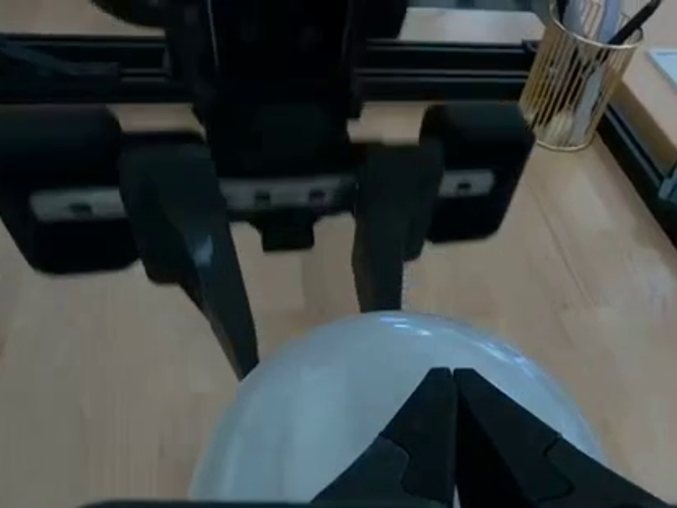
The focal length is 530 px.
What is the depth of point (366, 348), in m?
0.130
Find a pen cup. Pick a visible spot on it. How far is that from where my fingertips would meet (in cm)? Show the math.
Where the fingertips would meet: at (450, 388), depth ≈ 10.9 cm
Pen cup: at (579, 66), depth ≈ 43.8 cm
Ahead = object depth − fingertip depth = 43.8 − 10.9 = 32.9 cm
Right of the fingertips ≈ 13.9 cm
Down from the fingertips ≈ -21.0 cm
Total distance = √(ahead² + right² + down²) = √(32.9² + 13.9² + (-21.0)²) = 41.4 cm
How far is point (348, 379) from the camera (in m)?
0.124
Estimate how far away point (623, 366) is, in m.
0.351
